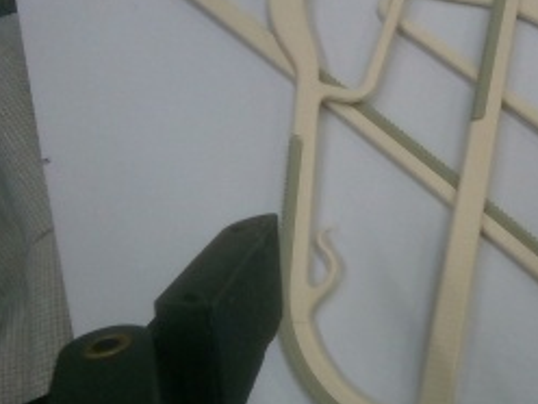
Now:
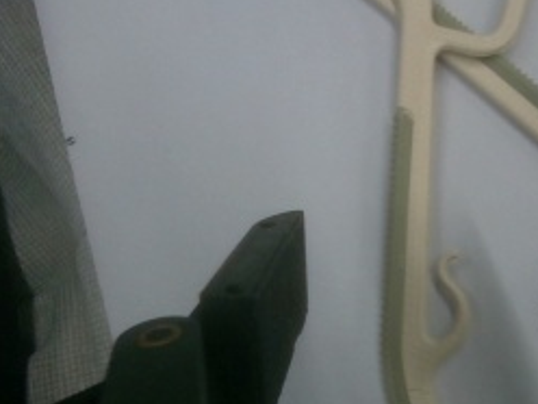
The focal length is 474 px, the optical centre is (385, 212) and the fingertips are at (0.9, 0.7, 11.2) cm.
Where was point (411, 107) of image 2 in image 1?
[301, 134]
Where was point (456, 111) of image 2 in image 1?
[333, 138]
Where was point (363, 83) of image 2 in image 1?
[269, 121]
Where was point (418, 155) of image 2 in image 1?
[305, 164]
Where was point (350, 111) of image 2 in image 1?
[259, 139]
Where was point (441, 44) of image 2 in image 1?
[324, 95]
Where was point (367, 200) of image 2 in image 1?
[269, 197]
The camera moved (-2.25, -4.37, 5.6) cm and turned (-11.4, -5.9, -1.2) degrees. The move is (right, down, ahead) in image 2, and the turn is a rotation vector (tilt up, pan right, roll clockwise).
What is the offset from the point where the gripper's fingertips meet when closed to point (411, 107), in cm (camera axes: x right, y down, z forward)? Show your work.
Match in image 1: (301, 134)
Lens distortion: small
Without the rotation = (301, 134) rotated by (11.4, 5.9, 1.2) degrees = (350, 33)
Shift in y = 33 - 107 = -74 px
Pixels from centre = 33 - 212 = -179 px
Depth = (focal length × move down - pixels from centre × move ahead) / shift = (474 × (-4.37) - (-179) × 5.6) / (-74) = (-2071.38 - (-1002.4)) / (-74) = -1068.98 / (-74) = 14.4 cm
Right of the camera = (x - centre x) × depth / focal length = (411 - 385) × 14.4 / 474 = 0.8 cm
Down from the camera = (y - centre y) × depth / focal length = (107 - 212) × 14.4 / 474 = -3.2 cm
Offset = (right, down, depth) - fingertips = (0.8, -3.2, 14.4) - (0.9, 0.7, 11.2) = (-0.1, -3.9, 3.2) cm
Between the fingers? no
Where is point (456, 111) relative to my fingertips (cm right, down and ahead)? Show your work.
Match in image 1: (333, 138)
Lens distortion: small
Without the rotation = (333, 138) rotated by (11.4, 5.9, 1.2) degrees = (383, 37)
Shift in y = 37 - 111 = -74 px
Pixels from centre = 37 - 212 = -175 px
Depth = (focal length × move down - pixels from centre × move ahead) / shift = (474 × (-4.37) - (-175) × 5.6) / (-74) = (-2071.38 - (-980)) / (-74) = -1091.38 / (-74) = 14.7 cm
Right of the camera = (x - centre x) × depth / focal length = (456 - 385) × 14.7 / 474 = 2.2 cm
Down from the camera = (y - centre y) × depth / focal length = (111 - 212) × 14.7 / 474 = -3.1 cm
Offset = (right, down, depth) - fingertips = (2.2, -3.1, 14.7) - (0.9, 0.7, 11.2) = (1.3, -3.8, 3.5) cm
Between the fingers? no
